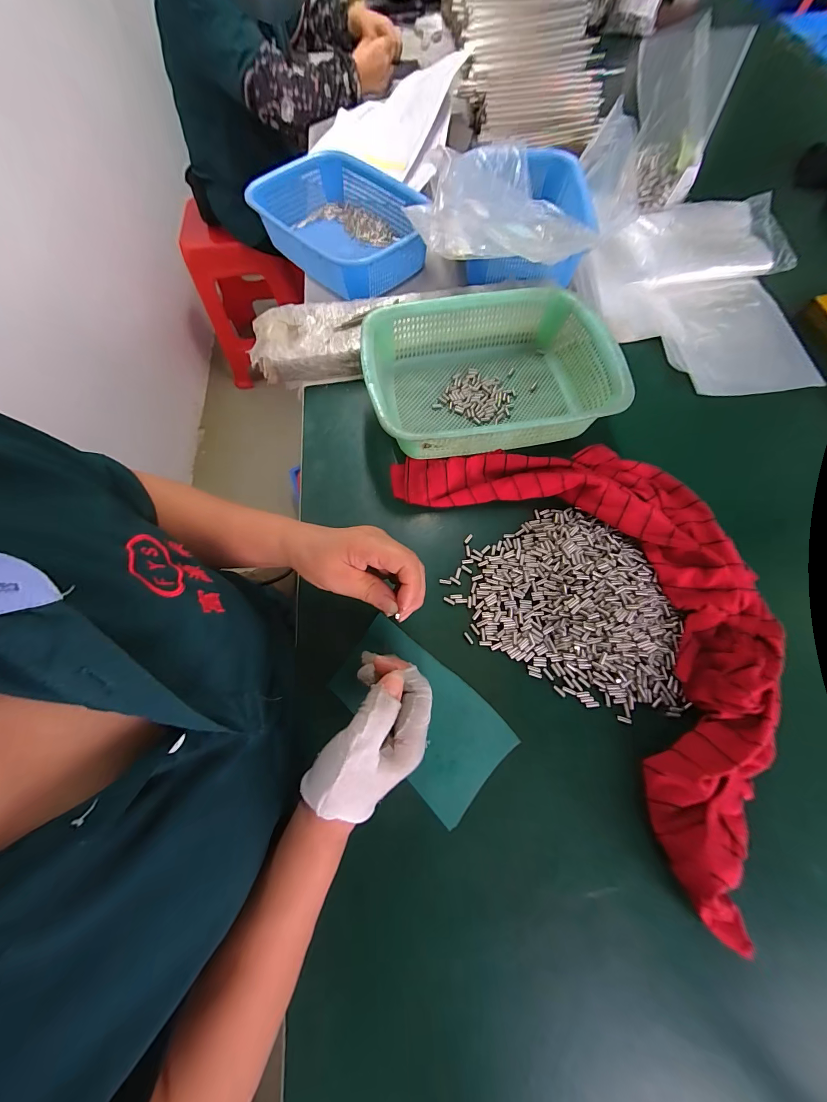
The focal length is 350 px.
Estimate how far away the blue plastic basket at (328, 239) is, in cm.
59.0
